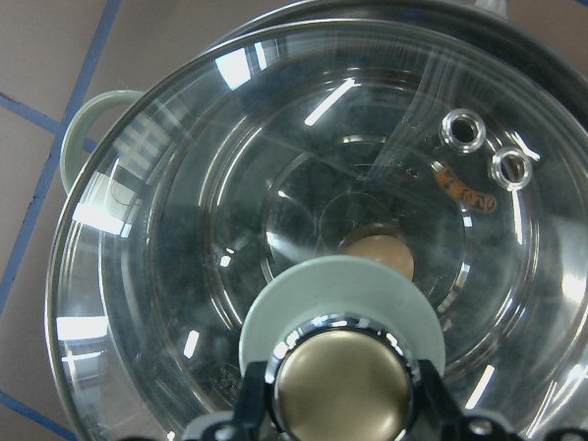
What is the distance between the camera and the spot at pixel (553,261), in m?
0.205 metres
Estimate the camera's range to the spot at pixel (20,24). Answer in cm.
34.0 centimetres
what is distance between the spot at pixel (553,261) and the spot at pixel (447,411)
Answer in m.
0.121 metres
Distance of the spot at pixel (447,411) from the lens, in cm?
11.9 centimetres
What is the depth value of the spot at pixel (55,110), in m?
0.347 metres
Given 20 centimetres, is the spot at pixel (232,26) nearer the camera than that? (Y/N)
N
